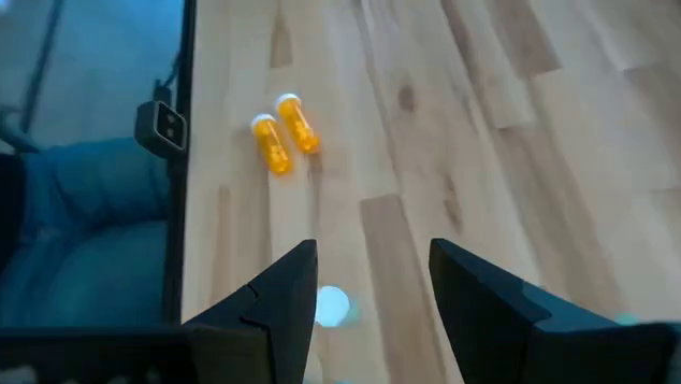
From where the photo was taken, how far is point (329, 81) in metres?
0.392

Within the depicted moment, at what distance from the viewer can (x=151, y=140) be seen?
35.1 cm

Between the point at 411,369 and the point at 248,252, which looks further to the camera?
the point at 248,252

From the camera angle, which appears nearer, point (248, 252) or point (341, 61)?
point (248, 252)

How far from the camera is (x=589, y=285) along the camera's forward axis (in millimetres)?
262

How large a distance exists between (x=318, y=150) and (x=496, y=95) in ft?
0.608

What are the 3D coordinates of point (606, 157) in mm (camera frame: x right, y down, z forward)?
(230, -30, 294)

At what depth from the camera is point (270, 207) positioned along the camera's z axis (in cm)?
35.0

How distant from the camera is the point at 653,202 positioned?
0.273 meters

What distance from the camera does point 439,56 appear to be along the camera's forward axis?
1.217 feet

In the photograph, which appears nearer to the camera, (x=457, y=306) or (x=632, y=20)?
(x=457, y=306)

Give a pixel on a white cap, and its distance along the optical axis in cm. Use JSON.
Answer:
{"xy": [331, 306], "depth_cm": 30.0}

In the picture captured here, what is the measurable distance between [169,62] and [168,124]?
14.0 cm

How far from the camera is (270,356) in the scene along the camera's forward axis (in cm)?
5.9

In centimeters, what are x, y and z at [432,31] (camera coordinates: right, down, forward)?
(10.3, -17.8, 38.5)

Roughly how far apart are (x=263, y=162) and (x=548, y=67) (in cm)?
30.3

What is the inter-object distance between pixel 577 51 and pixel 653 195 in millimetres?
156

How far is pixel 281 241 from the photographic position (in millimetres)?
333
